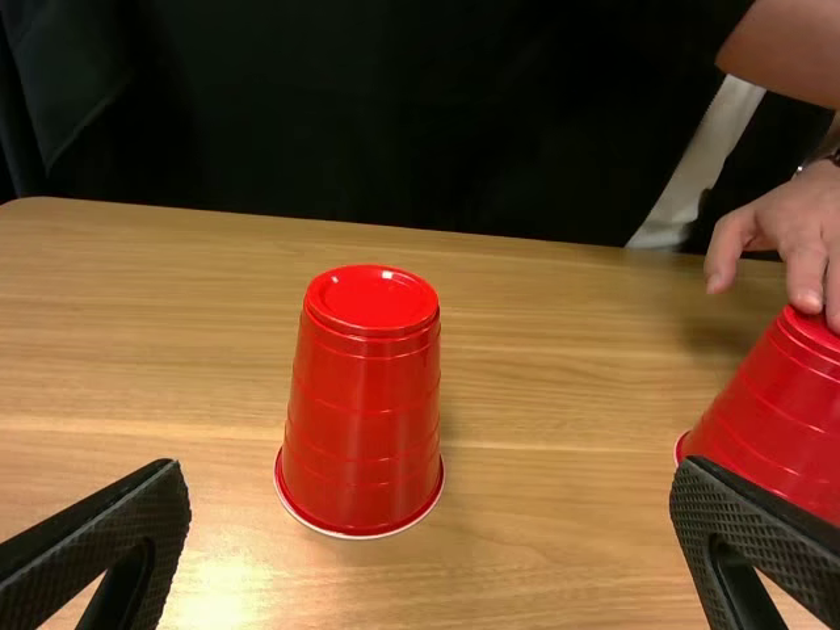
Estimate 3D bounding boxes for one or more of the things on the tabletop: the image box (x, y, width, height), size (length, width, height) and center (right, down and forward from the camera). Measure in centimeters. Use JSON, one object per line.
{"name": "red plastic cup", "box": [274, 265, 170, 273], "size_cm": [7.1, 6.9, 11.3], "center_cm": [-2.6, 4.7, 25.1]}

